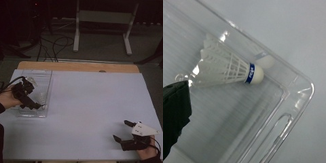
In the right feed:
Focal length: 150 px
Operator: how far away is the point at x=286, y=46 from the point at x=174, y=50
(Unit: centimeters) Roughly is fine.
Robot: 16cm
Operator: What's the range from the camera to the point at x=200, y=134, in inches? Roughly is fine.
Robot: 8in
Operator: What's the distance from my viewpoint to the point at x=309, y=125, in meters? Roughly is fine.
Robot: 0.20m
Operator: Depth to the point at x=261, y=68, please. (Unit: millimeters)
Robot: 191mm
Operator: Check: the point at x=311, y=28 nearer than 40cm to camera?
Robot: yes
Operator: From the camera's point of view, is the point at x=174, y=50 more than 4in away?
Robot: yes
